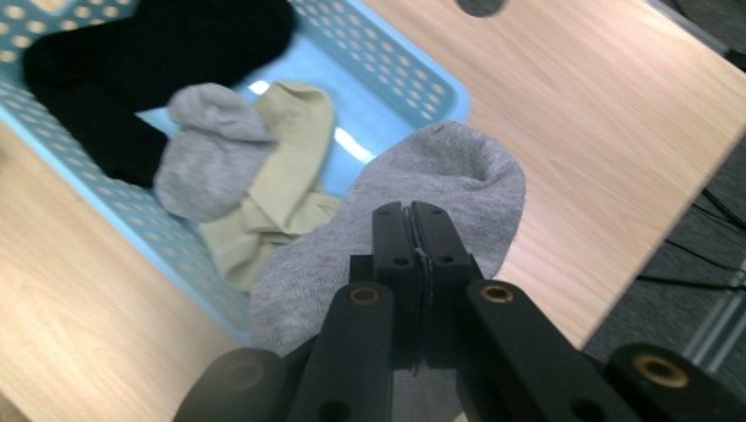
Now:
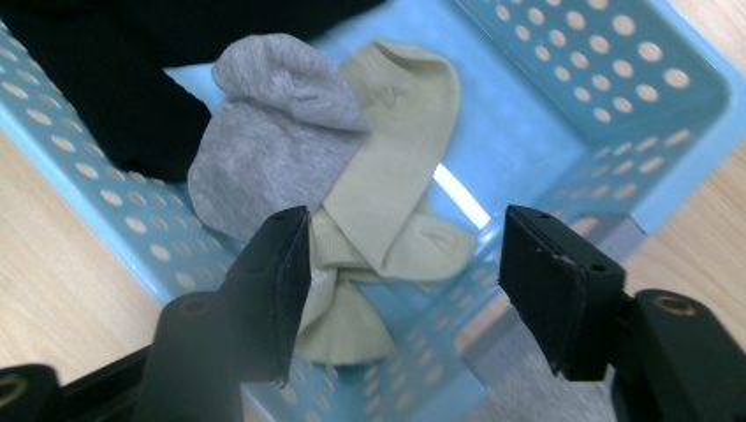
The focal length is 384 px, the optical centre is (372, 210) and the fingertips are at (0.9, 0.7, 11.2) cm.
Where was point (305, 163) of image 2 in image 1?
[233, 165]
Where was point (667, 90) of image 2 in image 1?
[439, 96]
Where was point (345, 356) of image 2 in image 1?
[261, 288]
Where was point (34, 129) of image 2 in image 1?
[56, 153]
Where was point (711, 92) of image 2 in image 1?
[452, 95]
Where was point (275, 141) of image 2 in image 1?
[213, 153]
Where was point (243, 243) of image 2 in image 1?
[194, 222]
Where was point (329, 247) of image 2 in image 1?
[252, 219]
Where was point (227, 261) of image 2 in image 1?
[185, 234]
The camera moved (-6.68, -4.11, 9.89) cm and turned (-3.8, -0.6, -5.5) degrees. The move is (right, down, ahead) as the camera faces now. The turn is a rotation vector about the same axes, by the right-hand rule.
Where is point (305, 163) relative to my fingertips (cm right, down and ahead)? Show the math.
In image 1: (233, 165)
Lens distortion: small
With the camera's turn undone = (233, 165) rotated by (3.8, 0.6, 5.5) degrees = (242, 126)
Parallax in x = 242 - 305 = -63 px
Pixels from centre = 242 - 372 = -130 px
Depth = (focal length * move right - pixels from centre * move ahead) / parallax = (384 * (-6.68) - (-130) * 9.89) / (-63) = (-2565.12 - (-1285.7)) / (-63) = -1279.42 / (-63) = 20.3 cm
Right of the camera = (x - centre x) * depth / focal length = (305 - 372) * 20.3 / 384 = -3.5 cm
Down from the camera = (y - centre y) * depth / focal length = (163 - 210) * 20.3 / 384 = -2.5 cm
Offset = (right, down, depth) - fingertips = (-3.5, -2.5, 20.3) - (0.9, 0.7, 11.2) = (-4.4, -3.2, 9.1) cm
Between the fingers? no
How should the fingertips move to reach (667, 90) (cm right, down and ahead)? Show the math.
In image 1: (439, 96)
Lens distortion: small
With the camera's turn undone = (439, 96) rotated by (3.8, 0.6, 5.5) degrees = (457, 75)
Parallax in x = 457 - 667 = -210 px
Pixels from centre = 457 - 372 = 85 px
Depth = (focal length * move right - pixels from centre * move ahead) / parallax = (384 * (-6.68) - 85 * 9.89) / (-210) = (-2565.12 - 840.65) / (-210) = -3405.77 / (-210) = 16.2 cm
Right of the camera: about 12.6 cm
Down from the camera: about -5.1 cm
Offset = (right, down, depth) - fingertips = (12.6, -5.1, 16.2) - (0.9, 0.7, 11.2) = (11.7, -5.8, 5.0) cm
Between the fingers? no
